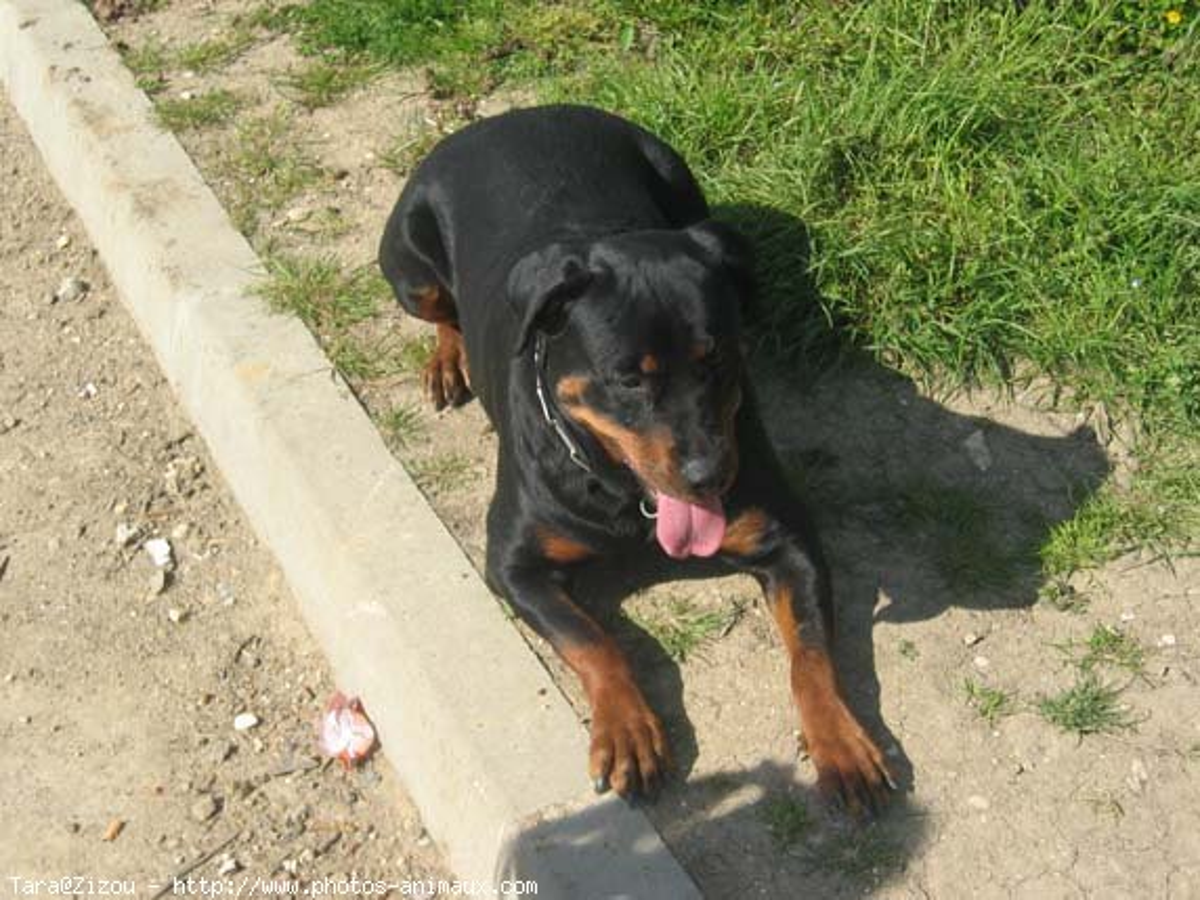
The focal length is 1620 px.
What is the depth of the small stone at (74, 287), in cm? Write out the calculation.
Edges: (54, 290), (90, 290)
Real span ≈ 12.2 cm
Span in the image = 90 - 54 = 36 px
Depth = focal length · real span / span in the image = 1620 · 12.2 / 36 = 549.0 cm
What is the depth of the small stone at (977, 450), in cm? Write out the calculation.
Edges: (970, 433), (988, 470)
Real span ≈ 11.4 cm
Span in the image = √((988 - 970)² + (470 - 433)²) = 41 px
Depth = focal length · real span / span in the image = 1620 · 11.4 / 41 = 450.4 cm
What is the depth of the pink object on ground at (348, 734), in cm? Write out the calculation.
Edges: (348, 696), (348, 766)
Real span ≈ 17.3 cm
Span in the image = 766 - 696 = 70 px
Depth = focal length · real span / span in the image = 1620 · 17.3 / 70 = 400.4 cm
